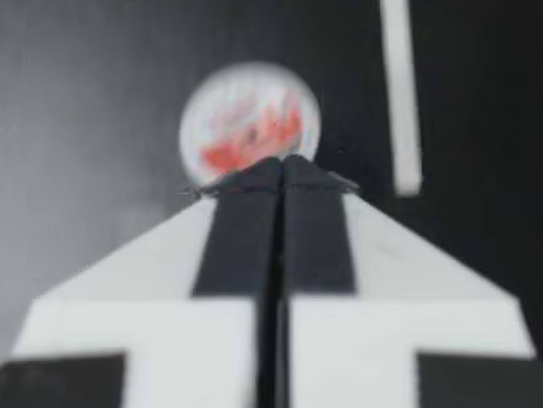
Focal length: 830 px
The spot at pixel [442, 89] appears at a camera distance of 32.8cm.
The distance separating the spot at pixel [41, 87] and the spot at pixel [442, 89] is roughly 16.8cm.
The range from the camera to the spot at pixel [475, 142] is 32.0cm.
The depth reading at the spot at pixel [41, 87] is 35.4cm.
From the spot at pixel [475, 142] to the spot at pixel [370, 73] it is 5.1cm.
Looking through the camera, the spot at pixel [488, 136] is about 32.0cm away.
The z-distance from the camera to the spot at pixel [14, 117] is 35.1cm.
